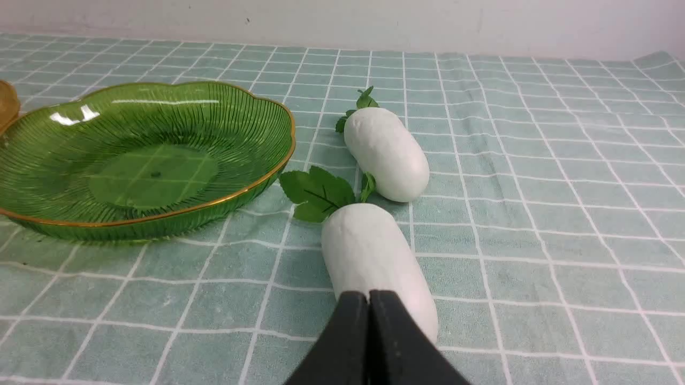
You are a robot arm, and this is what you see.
Who is nearer to the camera, point (595, 351) or point (227, 128)? Answer in JSON.
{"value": "point (595, 351)"}

How far is point (203, 68) from me, looking through this camera, in m? Answer in JSON.
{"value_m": 0.657}

Along the viewing direction, how far away is point (212, 84), in m? Answer in JSON.
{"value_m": 0.511}

How far into the scene is point (224, 341), counting from the camera, in m? Answer in JSON.
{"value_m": 0.284}

Tell me how far into the scene point (236, 150) sits, measured from the camera. Report lengths in m. Answer in JSON.
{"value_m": 0.463}

how about point (557, 158), is it farther than 0.4 meters from the camera
Answer in JSON.
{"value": true}

